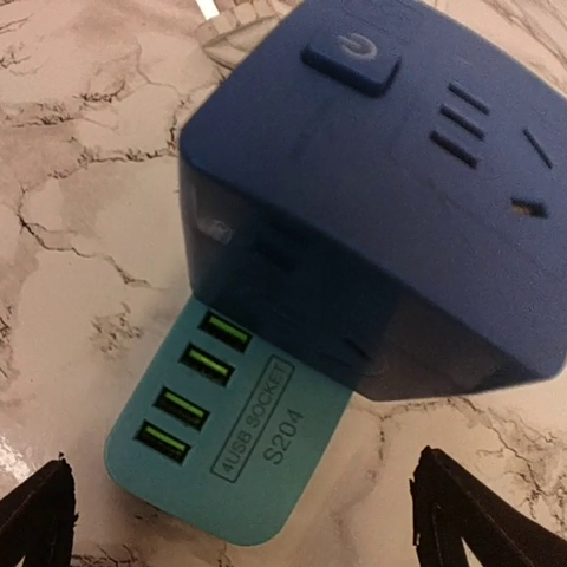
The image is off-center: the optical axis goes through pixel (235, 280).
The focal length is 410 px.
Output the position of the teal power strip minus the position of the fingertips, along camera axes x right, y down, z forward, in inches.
-0.2, -0.6, -0.1
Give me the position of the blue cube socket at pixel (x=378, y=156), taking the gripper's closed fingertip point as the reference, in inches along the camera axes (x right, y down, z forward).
0.6, -2.6, -1.9
